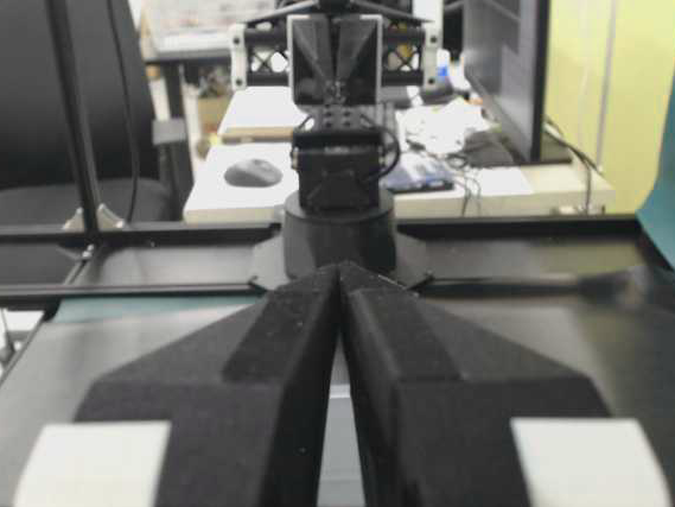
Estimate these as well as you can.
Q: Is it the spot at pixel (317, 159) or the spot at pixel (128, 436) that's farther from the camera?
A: the spot at pixel (317, 159)
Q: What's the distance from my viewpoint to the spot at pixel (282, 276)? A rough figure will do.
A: about 707 mm
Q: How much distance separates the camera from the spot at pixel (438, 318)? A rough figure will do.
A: about 115 mm
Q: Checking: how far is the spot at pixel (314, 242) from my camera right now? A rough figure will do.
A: about 686 mm
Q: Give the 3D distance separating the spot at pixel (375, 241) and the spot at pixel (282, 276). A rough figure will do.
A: about 90 mm
